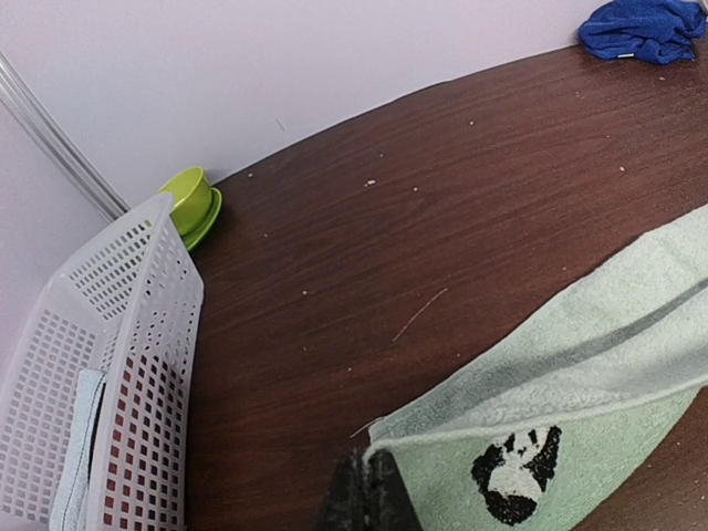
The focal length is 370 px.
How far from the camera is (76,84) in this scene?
37.2 cm

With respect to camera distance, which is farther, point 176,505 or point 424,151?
point 424,151

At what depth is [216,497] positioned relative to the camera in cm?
22.7

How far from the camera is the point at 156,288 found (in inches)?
10.46

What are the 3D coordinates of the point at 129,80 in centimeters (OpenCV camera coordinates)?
(-32.3, -27.1, 39.5)

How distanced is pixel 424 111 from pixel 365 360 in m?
0.336

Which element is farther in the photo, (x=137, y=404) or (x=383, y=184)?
(x=383, y=184)

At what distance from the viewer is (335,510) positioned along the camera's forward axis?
0.065 metres

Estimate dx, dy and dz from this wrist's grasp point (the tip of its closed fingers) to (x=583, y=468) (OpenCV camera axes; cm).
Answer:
(11.7, 5.0, 6.4)

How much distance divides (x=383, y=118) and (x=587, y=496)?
0.462 meters

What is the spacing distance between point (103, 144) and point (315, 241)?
1.325ft

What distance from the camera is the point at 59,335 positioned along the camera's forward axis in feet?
1.146

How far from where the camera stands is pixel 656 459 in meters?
0.145

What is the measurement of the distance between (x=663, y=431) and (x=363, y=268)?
0.253 metres

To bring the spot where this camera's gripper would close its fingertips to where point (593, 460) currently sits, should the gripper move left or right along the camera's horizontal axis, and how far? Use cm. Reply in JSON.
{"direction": "right", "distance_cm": 12.3}

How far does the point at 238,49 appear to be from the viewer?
40.5cm

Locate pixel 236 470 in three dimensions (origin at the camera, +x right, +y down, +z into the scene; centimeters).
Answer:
(-9.3, 14.2, 23.6)

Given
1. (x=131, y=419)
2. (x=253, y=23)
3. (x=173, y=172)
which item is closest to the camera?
(x=131, y=419)

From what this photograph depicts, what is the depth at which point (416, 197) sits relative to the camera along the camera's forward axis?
34.4cm

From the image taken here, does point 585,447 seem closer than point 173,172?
Yes

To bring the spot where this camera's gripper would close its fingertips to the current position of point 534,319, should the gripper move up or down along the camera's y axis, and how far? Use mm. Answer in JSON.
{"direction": "up", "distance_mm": 25}

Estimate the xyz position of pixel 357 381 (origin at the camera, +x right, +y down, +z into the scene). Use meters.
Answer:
(-0.004, 0.072, 0.250)

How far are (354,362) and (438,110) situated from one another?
1.106 feet

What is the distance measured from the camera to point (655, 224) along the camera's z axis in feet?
0.750

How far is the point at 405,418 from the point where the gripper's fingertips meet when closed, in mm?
132

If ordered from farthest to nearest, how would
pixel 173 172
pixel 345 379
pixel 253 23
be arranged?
pixel 173 172
pixel 253 23
pixel 345 379

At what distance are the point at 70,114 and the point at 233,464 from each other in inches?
21.08
